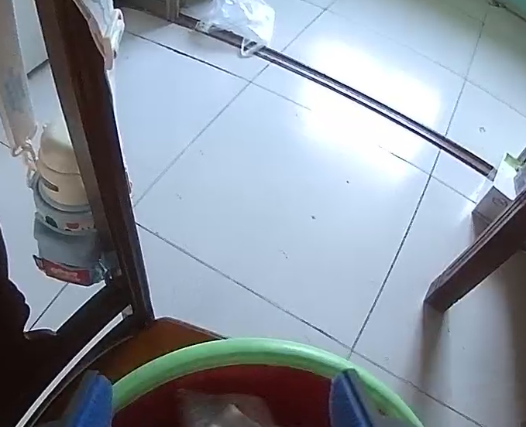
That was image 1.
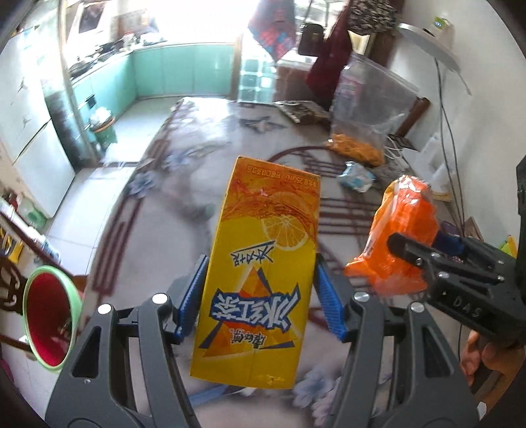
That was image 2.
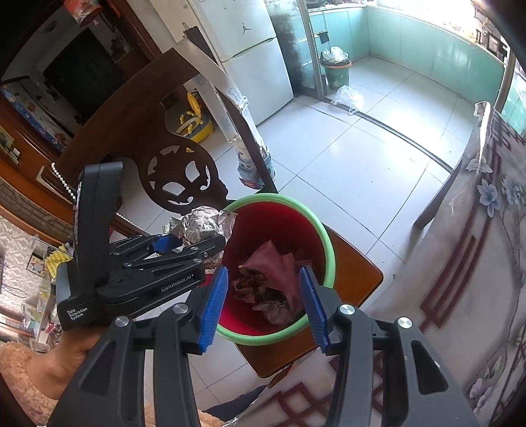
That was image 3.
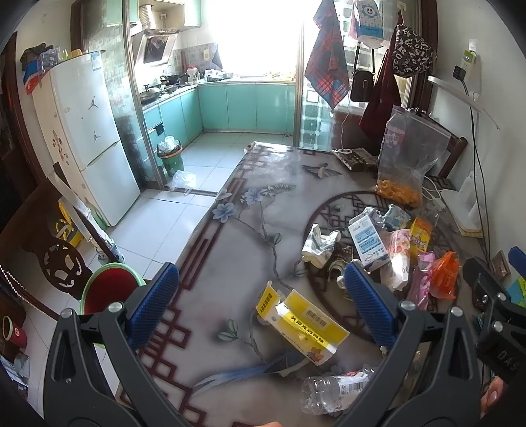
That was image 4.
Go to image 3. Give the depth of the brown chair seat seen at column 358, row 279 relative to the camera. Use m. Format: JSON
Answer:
{"answer_m": 0.467}
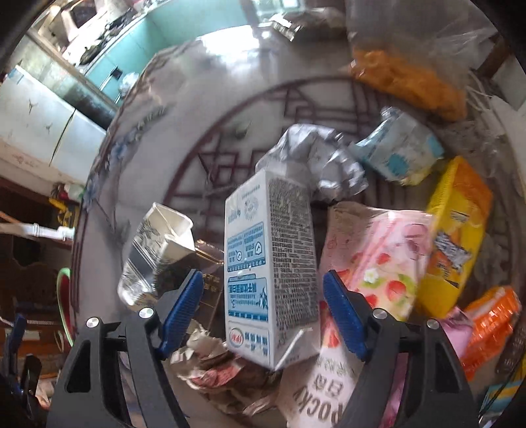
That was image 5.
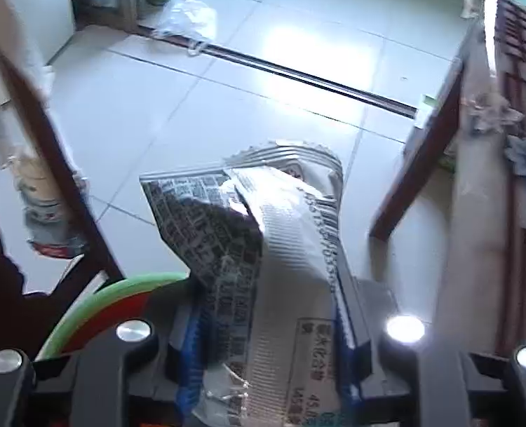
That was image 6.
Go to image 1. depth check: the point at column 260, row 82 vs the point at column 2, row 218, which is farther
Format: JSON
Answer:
{"answer": "point at column 260, row 82"}
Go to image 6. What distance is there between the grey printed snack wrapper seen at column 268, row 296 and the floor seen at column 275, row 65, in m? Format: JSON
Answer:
{"answer_m": 1.552}
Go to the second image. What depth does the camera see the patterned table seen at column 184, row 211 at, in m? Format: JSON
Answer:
{"answer_m": 0.311}
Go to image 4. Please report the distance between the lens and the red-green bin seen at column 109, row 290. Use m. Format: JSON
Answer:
{"answer_m": 0.446}
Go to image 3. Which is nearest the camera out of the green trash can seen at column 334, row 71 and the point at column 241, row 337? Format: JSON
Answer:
{"answer": "point at column 241, row 337"}
